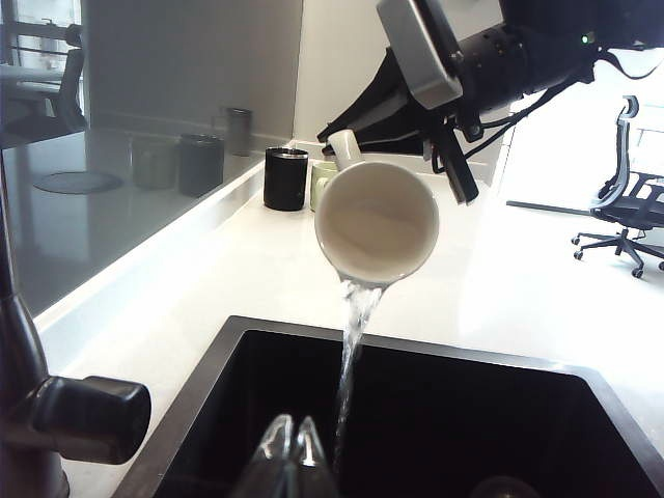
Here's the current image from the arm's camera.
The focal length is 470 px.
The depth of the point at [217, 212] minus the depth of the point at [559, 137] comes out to -2756 mm.
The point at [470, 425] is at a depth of 498 mm.
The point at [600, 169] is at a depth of 3545 mm.
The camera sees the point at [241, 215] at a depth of 887 mm.
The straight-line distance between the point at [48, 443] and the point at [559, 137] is 3859 mm.
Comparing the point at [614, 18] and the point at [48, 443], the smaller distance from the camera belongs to the point at [48, 443].
